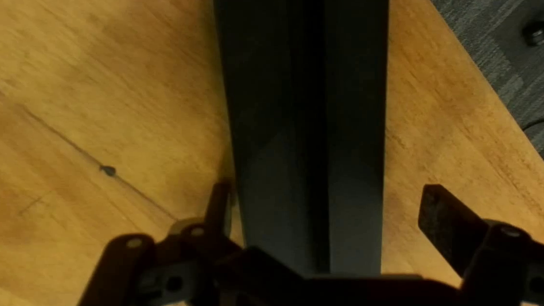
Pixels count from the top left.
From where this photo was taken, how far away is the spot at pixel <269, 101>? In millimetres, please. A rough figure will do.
I'd say 143 mm.
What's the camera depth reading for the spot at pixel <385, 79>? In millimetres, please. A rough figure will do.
I'd estimate 145 mm.
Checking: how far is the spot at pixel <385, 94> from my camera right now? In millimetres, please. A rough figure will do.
Its depth is about 148 mm.
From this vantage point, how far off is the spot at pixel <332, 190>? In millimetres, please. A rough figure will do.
Close to 160 mm.
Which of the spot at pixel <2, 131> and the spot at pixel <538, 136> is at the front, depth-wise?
The spot at pixel <2, 131>, it seems.
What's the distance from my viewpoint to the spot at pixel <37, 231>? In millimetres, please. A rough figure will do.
Depth: 154 mm.
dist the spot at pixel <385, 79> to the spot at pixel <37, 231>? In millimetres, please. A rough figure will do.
It comes to 163 mm.
